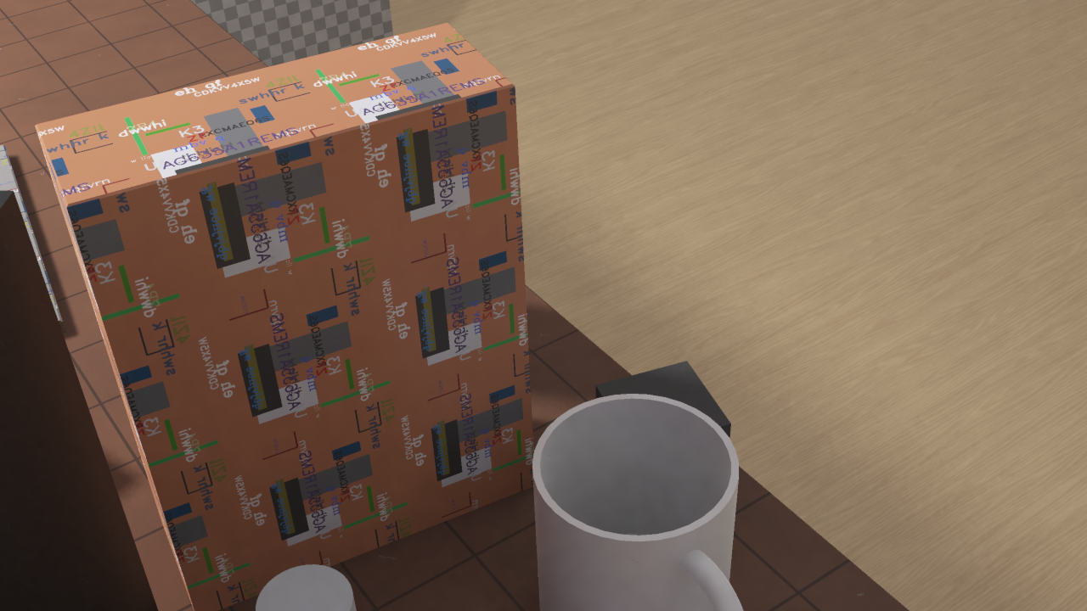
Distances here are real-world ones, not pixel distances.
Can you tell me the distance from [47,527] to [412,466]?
0.16 meters

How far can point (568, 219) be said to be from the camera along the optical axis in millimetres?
2134

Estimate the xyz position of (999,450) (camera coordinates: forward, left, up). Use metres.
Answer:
(1.675, -0.605, -0.192)

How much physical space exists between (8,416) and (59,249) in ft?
1.26

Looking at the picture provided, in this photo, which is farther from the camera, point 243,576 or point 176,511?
point 243,576

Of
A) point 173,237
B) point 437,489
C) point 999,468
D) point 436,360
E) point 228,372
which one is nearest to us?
point 173,237

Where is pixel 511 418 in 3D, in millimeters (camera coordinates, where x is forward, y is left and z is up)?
(569, 14, -51)

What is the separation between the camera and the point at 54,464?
1.464 ft

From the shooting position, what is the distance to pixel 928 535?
156.4 cm

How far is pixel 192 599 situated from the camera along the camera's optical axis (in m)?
0.54

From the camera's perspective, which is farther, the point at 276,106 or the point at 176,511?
the point at 176,511

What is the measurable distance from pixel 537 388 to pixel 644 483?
4.77 inches

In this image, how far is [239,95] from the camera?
1.542 ft

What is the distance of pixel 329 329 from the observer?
49.3 centimetres

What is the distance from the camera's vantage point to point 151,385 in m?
0.47

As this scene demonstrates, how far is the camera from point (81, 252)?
426mm

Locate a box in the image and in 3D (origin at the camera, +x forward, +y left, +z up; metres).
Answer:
(310, 299), at (0.481, 0.089, 0.002)

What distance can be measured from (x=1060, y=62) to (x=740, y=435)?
1289 millimetres
